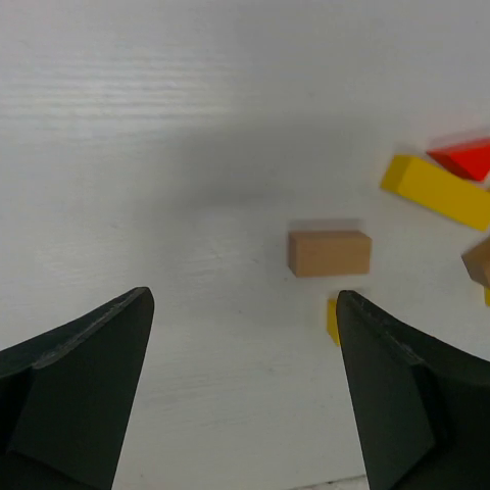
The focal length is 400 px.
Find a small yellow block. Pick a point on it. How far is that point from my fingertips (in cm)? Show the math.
Where the fingertips would meet: pixel (244, 297), depth ~ 14.9 cm
Small yellow block: pixel (411, 178), depth ~ 24.8 cm
Forward = object depth - fingertip depth = 24.8 - 14.9 = 9.9 cm
Right of the fingertips ~ 10.1 cm
Down from the fingertips ~ -6.3 cm
Total distance = sqrt(forward**2 + right**2 + down**2) = sqrt(9.9**2 + 10.1**2 + (-6.3)**2) = 15.5 cm
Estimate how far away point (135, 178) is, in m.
0.24
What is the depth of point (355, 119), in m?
0.26
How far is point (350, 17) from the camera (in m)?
0.24
